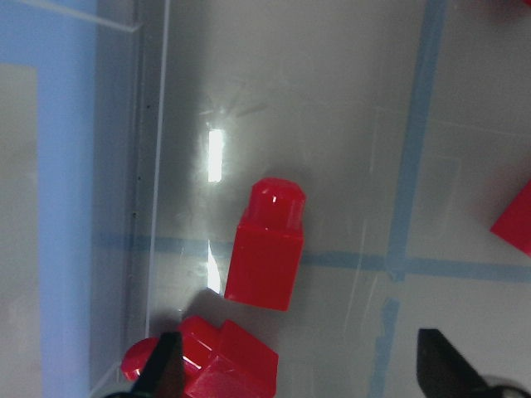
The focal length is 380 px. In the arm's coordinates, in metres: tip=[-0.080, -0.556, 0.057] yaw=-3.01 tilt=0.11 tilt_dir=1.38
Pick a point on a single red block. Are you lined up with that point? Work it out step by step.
Single red block: at (265, 249)
Going straight down, the gripper lands at: (294, 278)
Error right in the picture ≈ -0.014 m
Error up in the picture ≈ 0.032 m
Picture right, in the arm's axes = (cos(yaw), sin(yaw)) = (cos(-3.01), sin(-3.01)) = (-0.991, -0.131)
Picture up, in the arm's axes = (-sin(yaw), cos(yaw)) = (0.131, -0.991)
Move = error right × picture right + error up × picture up = -0.014 × (-0.991, -0.131) + 0.032 × (0.131, -0.991) = (0.018, -0.030) m
New position = tip + move = (-0.080, -0.556) + (0.018, -0.030) = (-0.062, -0.586) m
Length of the move = √(0.018² + (-0.030)²) = 0.035 m
Lined up (within 0.02 m)? 0.035 ≥ 0.02, so no
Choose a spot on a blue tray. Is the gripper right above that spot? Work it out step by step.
Blue tray: at (49, 208)
Going straight down, the gripper lands at: (294, 278)
Error right in the picture ≈ -0.096 m
Error up in the picture ≈ 0.057 m
Picture right, in the arm's axes = (cos(yaw), sin(yaw)) = (cos(-3.01), sin(-3.01)) = (-0.991, -0.131)
Picture up, in the arm's axes = (-sin(yaw), cos(yaw)) = (0.131, -0.991)
Move = error right × picture right + error up × picture up = -0.096 × (-0.991, -0.131) + 0.057 × (0.131, -0.991) = (0.103, -0.044) m
New position = tip + move = (-0.080, -0.556) + (0.103, -0.044) = (0.023, -0.600) m
Length of the move = √(0.103² + (-0.044)²) = 0.112 m
Lined up (within 0.02 m)? 0.112 ≥ 0.02, so no
